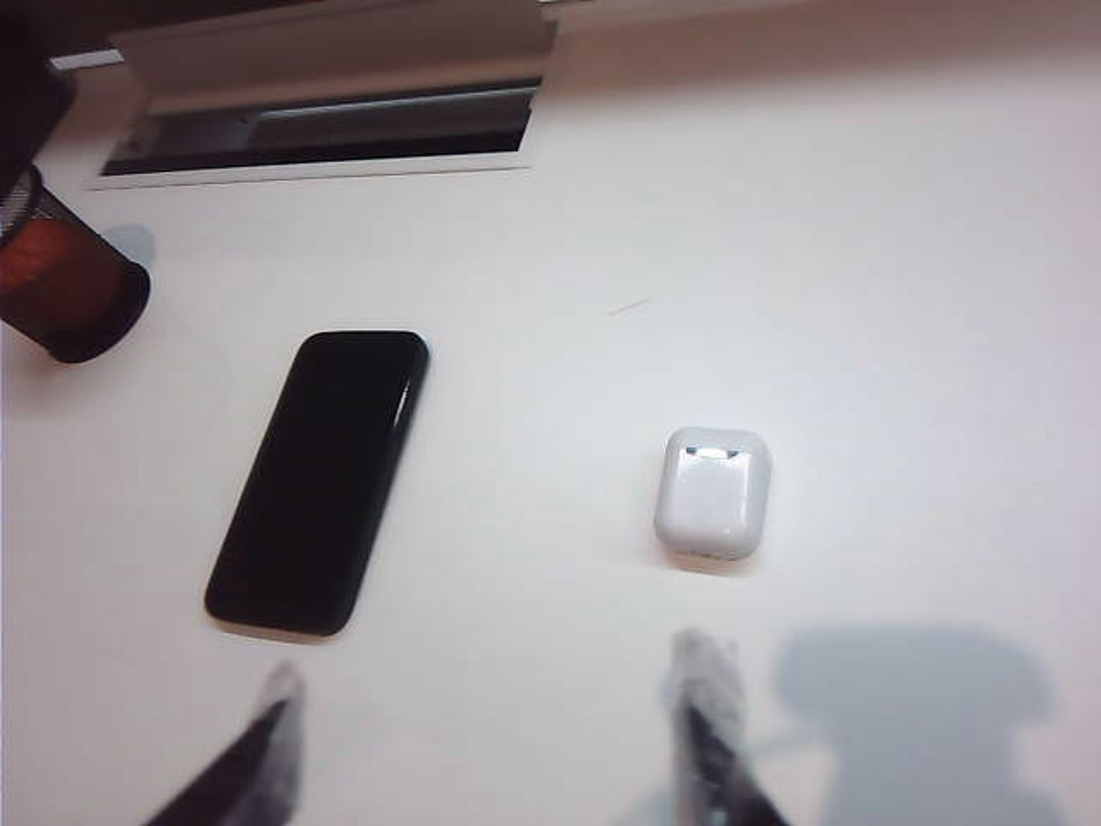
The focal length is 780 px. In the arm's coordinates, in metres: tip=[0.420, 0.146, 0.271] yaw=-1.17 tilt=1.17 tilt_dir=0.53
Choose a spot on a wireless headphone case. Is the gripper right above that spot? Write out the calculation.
Wireless headphone case: pixel (711, 493)
Spot straight below the gripper: below the picture
Error right in the picture ≈ 0.009 m
Error up in the picture ≈ 0.134 m
Picture right, in the arm's axes = (cos(yaw), sin(yaw)) = (cos(-1.17), sin(-1.17)) = (0.390, -0.921)
Picture up, in the arm's axes = (-sin(yaw), cos(yaw)) = (0.921, 0.390)
Move = error right * picture right + error up * picture up = 0.009 * (0.390, -0.921) + 0.134 * (0.921, 0.390) = (0.127, 0.044) m
Target = tip + move = (0.420, 0.146) + (0.127, 0.044) = (0.547, 0.190) m
Length of the move = sqrt(0.127^2 + 0.044^2) = 0.134 m
Lined up (within 0.02 m)? 0.134 >= 0.02, so no
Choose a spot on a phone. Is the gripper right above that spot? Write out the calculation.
Phone: pixel (320, 479)
Spot straight below the gripper: below the picture
Error right in the picture ≈ -0.186 m
Error up in the picture ≈ 0.170 m
Picture right, in the arm's axes = (cos(yaw), sin(yaw)) = (cos(-1.17), sin(-1.17)) = (0.390, -0.921)
Picture up, in the arm's axes = (-sin(yaw), cos(yaw)) = (0.921, 0.390)
Move = error right * picture right + error up * picture up = -0.186 * (0.390, -0.921) + 0.170 * (0.921, 0.390) = (0.084, 0.238) m
Target = tip + move = (0.420, 0.146) + (0.084, 0.238) = (0.504, 0.384) m
Length of the move = sqrt(0.084^2 + 0.238^2) = 0.252 m
Lined up (within 0.02 m)? 0.252 >= 0.02, so no
